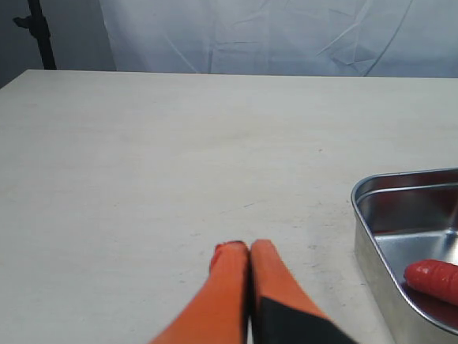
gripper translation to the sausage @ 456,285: Right: 0.15 m, down: 0.11 m and forward: 0.14 m.
